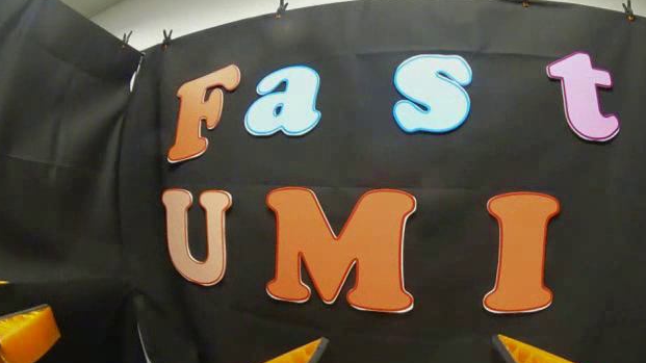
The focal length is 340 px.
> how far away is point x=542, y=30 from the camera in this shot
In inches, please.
27.3 inches
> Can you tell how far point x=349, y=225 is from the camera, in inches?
29.1 inches
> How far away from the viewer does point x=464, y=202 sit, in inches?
26.2 inches
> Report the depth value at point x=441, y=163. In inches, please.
27.5 inches
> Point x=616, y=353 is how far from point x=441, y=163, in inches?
27.7 inches
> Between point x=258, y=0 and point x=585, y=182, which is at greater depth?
point x=258, y=0
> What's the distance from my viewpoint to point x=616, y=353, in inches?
17.9 inches
